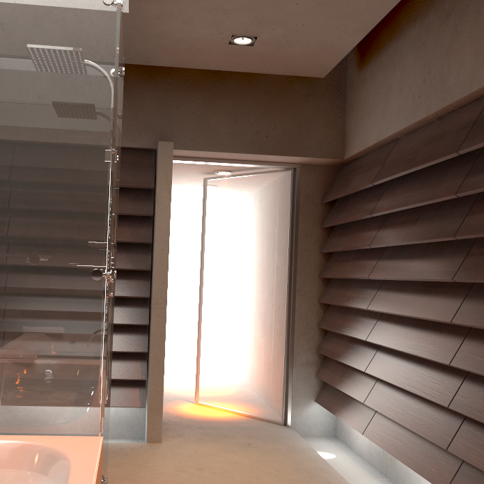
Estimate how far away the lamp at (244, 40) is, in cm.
360.3
